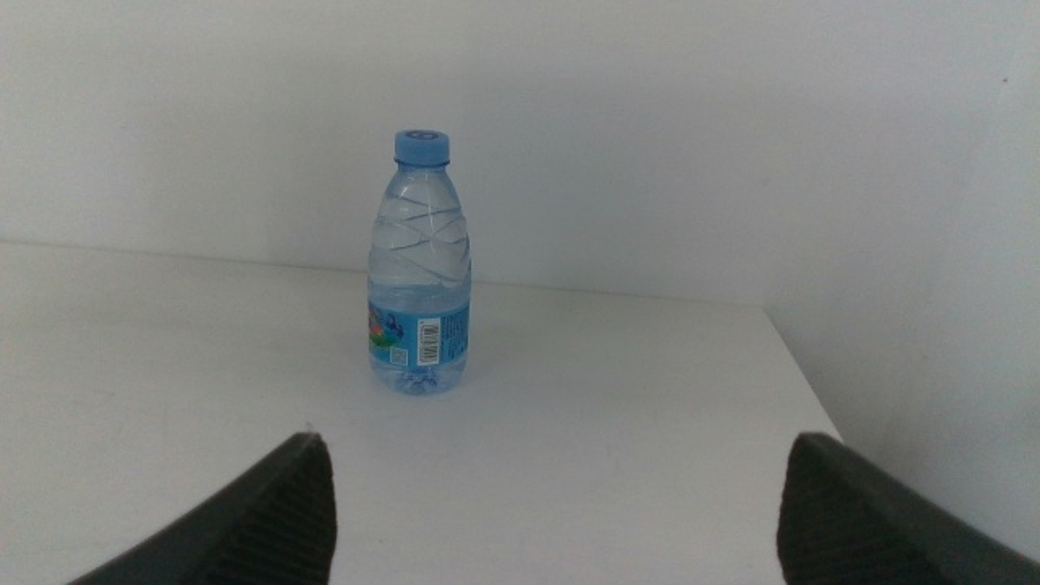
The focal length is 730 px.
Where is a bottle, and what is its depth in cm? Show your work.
Position in the image: (420, 283)
Opposite edges: (419, 130), (419, 394)
Span in the image = 394 − 130 = 264 px
Physical span ≈ 16.8 cm
Distance = focal length × physical span / span in the image = 730 × 16.8 / 264 = 46.5 cm
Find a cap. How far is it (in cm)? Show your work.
Position in the image: (420, 145)
Opposite edges: (395, 148), (449, 148)
Span in the image = 449 − 395 = 54 px
Physical span ≈ 3.1 cm
Distance = focal length × physical span / span in the image = 730 × 3.1 / 54 = 41.9 cm
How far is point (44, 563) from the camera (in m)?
0.325
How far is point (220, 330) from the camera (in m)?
0.530
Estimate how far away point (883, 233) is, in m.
0.629
